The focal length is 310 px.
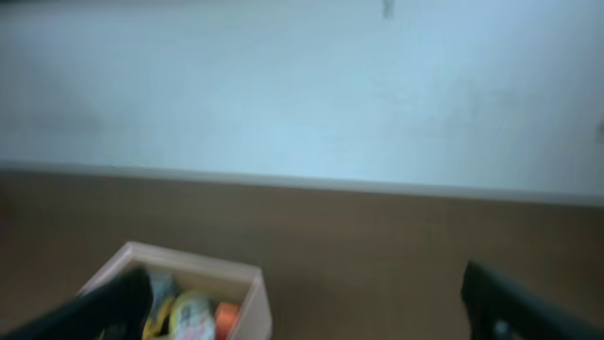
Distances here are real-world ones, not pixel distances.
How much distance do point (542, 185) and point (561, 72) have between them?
0.214 meters

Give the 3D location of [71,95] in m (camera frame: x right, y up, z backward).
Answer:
(-0.527, 0.169, -0.699)

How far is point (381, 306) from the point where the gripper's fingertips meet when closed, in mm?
356

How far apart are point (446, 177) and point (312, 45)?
36.1cm

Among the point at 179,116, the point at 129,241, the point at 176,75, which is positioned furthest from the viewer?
the point at 179,116

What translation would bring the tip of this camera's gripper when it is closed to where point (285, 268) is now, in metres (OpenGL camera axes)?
(-0.021, -0.117, -0.373)

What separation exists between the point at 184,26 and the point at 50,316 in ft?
1.957

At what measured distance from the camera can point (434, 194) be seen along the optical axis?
0.608 meters

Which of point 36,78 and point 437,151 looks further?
point 36,78

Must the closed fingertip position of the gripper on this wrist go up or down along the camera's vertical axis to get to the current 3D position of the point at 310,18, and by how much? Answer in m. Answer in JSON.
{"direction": "up", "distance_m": 0.285}

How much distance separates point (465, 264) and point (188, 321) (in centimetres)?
38.9

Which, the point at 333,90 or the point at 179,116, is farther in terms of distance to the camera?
the point at 179,116

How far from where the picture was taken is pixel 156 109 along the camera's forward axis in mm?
666

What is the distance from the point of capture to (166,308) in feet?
1.207

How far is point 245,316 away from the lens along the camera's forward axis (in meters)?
0.303

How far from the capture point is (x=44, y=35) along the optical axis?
2.079 ft

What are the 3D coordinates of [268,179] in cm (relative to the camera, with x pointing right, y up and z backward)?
(-7.0, -2.5, -69.4)

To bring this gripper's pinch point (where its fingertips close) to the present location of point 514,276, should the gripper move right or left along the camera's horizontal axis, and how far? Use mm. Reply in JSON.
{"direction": "right", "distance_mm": 305}

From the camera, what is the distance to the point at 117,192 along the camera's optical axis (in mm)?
690

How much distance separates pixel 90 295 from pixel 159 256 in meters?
0.340

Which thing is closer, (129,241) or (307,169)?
(129,241)

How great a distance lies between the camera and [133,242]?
0.544 metres

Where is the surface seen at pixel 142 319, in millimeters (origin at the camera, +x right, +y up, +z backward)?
(-46, -44, -89)

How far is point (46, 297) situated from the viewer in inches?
17.83

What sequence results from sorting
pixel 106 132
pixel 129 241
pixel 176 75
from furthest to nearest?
pixel 106 132 > pixel 176 75 > pixel 129 241

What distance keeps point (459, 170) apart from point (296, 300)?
39.9cm

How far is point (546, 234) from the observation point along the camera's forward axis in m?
0.495
